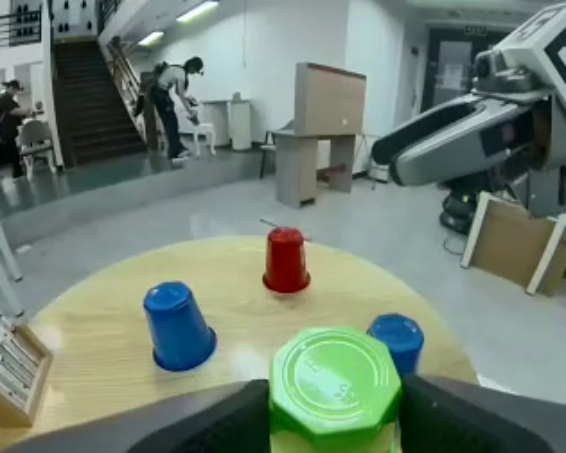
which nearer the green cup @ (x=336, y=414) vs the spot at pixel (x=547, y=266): green cup @ (x=336, y=414)
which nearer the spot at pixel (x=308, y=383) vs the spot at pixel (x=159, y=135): spot at pixel (x=308, y=383)
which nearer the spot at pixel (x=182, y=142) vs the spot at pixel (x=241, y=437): spot at pixel (x=241, y=437)
